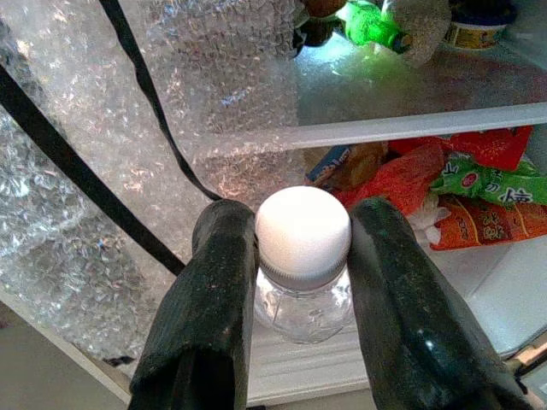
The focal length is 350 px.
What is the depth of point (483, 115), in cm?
41.4
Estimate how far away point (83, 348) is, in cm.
24.7
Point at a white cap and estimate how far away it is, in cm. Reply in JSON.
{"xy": [302, 230], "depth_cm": 9.0}
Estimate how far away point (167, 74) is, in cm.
21.7
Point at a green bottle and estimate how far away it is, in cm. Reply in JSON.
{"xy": [367, 26], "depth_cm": 50.7}
